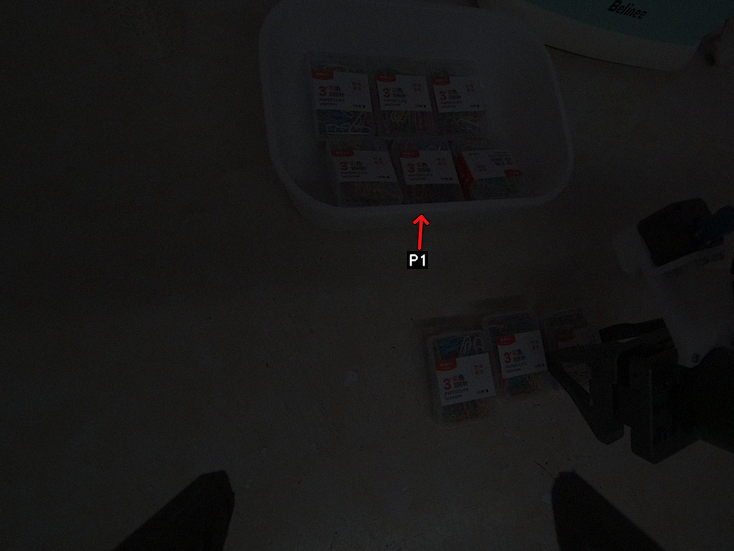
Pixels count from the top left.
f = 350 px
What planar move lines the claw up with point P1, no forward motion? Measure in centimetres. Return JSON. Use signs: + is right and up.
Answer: {"right_cm": 2.9, "up_cm": 2.4}
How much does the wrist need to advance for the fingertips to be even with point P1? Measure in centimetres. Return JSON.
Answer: {"result_cm": 19.5}
